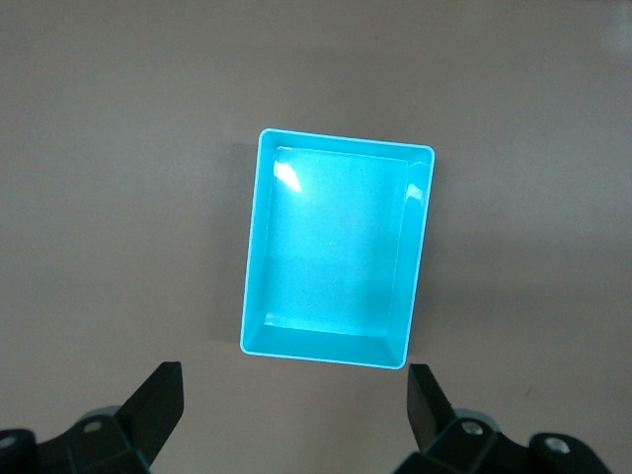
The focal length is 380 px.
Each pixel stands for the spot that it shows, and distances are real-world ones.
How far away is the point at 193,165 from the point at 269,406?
1.420 feet

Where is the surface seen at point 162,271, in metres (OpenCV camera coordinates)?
(-0.263, 0.050, 0.642)

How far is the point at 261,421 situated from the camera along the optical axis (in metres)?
0.673

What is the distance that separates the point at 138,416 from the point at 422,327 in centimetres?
59.5

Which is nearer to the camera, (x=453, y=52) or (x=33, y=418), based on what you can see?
(x=453, y=52)

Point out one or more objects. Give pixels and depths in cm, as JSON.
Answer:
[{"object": "container", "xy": [252, 296], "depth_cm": 57.7}]

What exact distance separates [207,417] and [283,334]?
21.3 centimetres

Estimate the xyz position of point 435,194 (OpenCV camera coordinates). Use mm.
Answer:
(193, -78, 631)

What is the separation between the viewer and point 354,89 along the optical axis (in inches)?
24.07

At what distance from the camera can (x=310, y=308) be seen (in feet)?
2.137

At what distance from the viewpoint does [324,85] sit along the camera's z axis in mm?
610

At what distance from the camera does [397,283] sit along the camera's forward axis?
0.628 metres

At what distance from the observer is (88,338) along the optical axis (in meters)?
0.653

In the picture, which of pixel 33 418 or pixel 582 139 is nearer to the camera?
pixel 582 139

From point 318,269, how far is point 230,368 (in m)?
0.232

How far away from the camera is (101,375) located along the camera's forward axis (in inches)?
26.02

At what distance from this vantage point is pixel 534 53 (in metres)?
0.608
